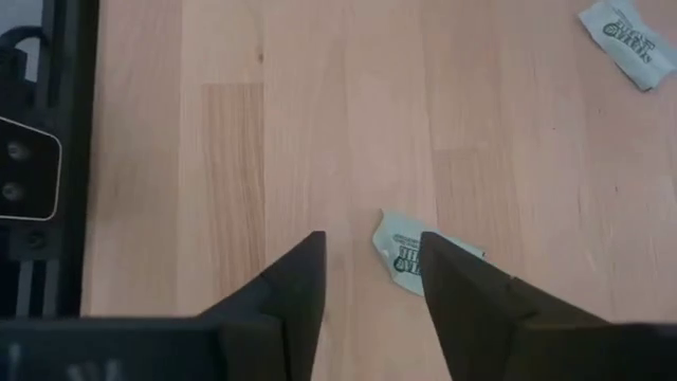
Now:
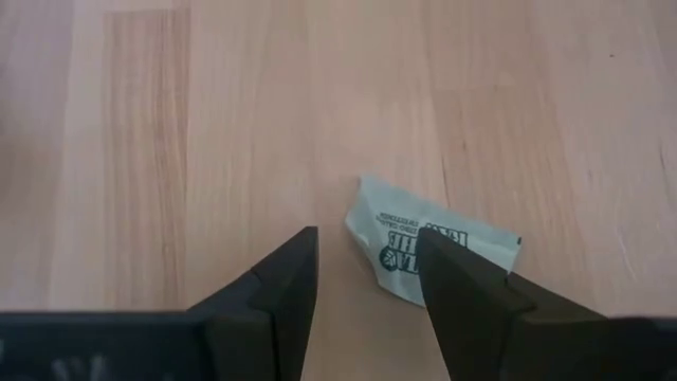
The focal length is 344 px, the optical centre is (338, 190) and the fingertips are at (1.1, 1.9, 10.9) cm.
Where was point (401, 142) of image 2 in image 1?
[409, 186]
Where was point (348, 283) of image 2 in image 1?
[373, 279]
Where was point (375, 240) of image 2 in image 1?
[391, 252]
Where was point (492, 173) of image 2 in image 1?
[468, 208]
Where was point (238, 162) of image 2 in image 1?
[300, 196]
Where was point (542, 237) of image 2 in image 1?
[498, 252]
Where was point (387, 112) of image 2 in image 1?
[400, 164]
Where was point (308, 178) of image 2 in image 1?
[347, 210]
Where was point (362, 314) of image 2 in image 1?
[382, 300]
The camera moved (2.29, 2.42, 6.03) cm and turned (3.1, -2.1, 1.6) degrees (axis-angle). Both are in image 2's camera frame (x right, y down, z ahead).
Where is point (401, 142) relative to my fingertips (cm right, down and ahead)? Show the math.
Same point in image 1: (409, 186)
Lens distortion: small
With the camera's turn undone = (409, 186) rotated by (-3.1, 2.1, -1.6) degrees = (422, 202)
Shift in y = 202 − 142 = 60 px
Pixels from centre = 202 − 190 = 12 px
Depth = (focal length × move down − pixels from centre × move ahead) / shift = (344 × 2.42 − 12 × 6.03) / 60 = (832.48 − 72.36) / 60 = 760.12 / 60 = 12.7 cm
Right of the camera = (x − centre x) × depth / focal length = (401 − 338) × 12.7 / 344 = 2.3 cm
Down from the camera = (y − centre y) × depth / focal length = (142 − 190) × 12.7 / 344 = -1.8 cm
From the fingertips = (right, down, depth) − fingertips = (2.3, -1.8, 12.7) − (1.1, 1.9, 10.9) = (1.2, -3.7, 1.8) cm
Between the fingers? no
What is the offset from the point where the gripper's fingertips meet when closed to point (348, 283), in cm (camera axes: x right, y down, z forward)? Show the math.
Same point in image 1: (373, 279)
Lens distortion: small
With the camera's turn undone = (373, 279) rotated by (-3.1, 2.1, -1.6) degrees = (389, 298)
Shift in x = 389 − 348 = 41 px
Pixels from centre = 389 − 338 = 51 px
Depth = (focal length × move right − pixels from centre × move ahead) / shift = (344 × 2.29 − 51 × 6.03) / 41 = (787.76 − 307.53) / 41 = 480.23 / 41 = 11.7 cm
Right of the camera = (x − centre x) × depth / focal length = (348 − 338) × 11.7 / 344 = 0.3 cm
Down from the camera = (y − centre y) × depth / focal length = (283 − 190) × 11.7 / 344 = 3.2 cm
From the fingertips = (right, down, depth) − fingertips = (0.3, 3.2, 11.7) − (1.1, 1.9, 10.9) = (-0.8, 1.3, 0.8) cm
Between the fingers? maybe
